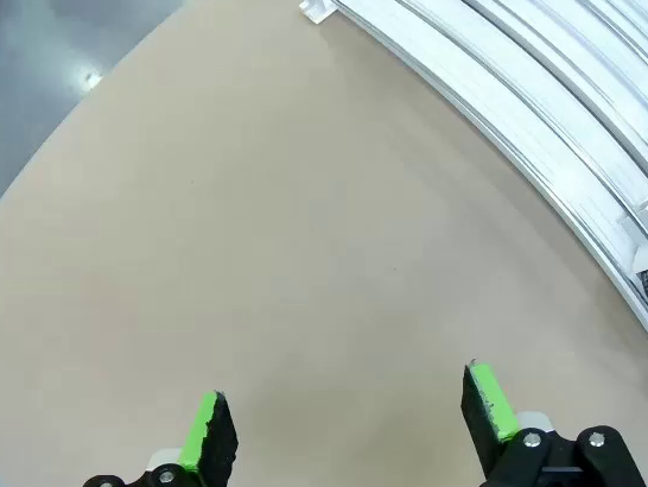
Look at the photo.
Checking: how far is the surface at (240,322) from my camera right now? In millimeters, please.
257
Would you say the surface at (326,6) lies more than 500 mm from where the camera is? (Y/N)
N
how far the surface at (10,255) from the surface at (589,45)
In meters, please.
0.482
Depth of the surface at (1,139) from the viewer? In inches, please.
59.1
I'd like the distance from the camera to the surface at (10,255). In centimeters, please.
30.1
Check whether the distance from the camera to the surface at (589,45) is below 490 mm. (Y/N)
Y
